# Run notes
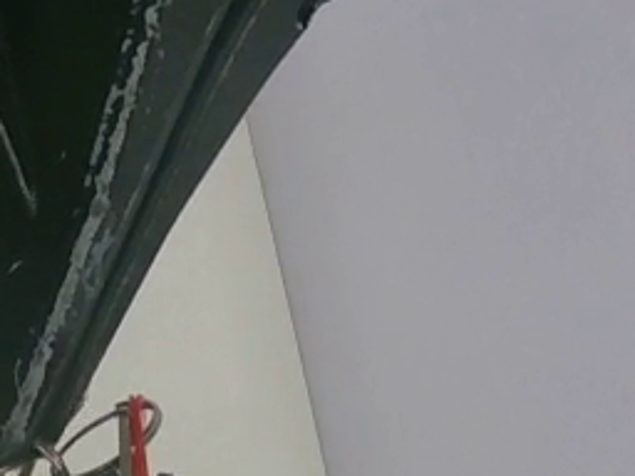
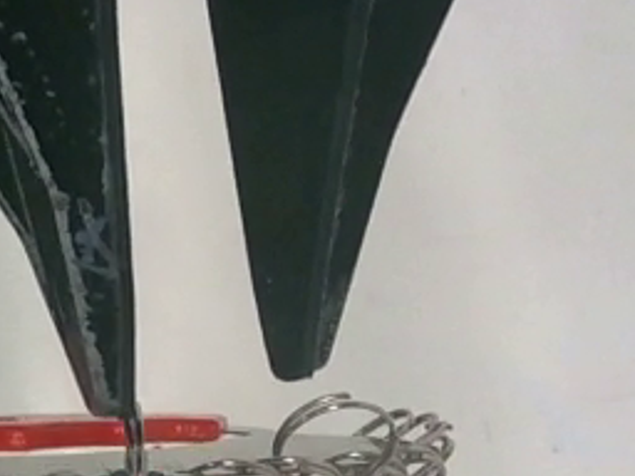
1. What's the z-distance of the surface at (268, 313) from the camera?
Roughly 153 millimeters.
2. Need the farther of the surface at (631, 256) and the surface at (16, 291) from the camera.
The surface at (631, 256) is more distant.
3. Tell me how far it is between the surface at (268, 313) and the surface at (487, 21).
It comes to 415 millimeters.
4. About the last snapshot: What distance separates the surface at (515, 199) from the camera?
It's 519 millimeters away.
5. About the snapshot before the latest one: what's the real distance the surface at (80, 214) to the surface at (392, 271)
667 millimeters or so.
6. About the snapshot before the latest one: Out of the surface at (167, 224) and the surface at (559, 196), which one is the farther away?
I think the surface at (559, 196).
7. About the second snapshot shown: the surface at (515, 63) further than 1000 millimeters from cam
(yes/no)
no
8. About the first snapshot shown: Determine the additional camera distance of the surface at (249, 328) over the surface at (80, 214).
The surface at (249, 328) is farther by 627 millimeters.
